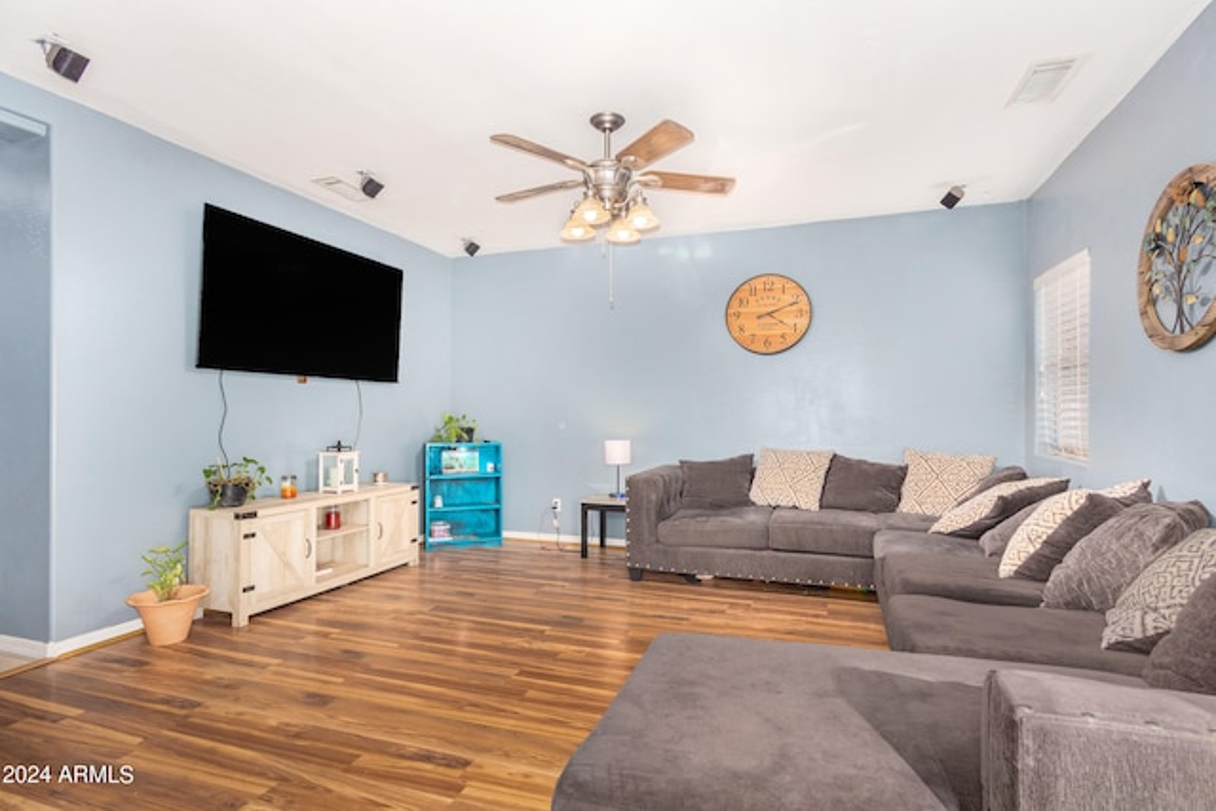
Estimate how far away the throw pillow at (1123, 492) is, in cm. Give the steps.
Edge pixels: (1102, 493), (1151, 483)
Physical size ≈ 20.8 cm
Apparent size = √((1151 − 1102)² + (493 − 483)²) = 50 px
Focal length ≈ 620 px
Distance = focal length × physical size ÷ apparent size = 620 × 20.8 ÷ 50 = 257.9 cm
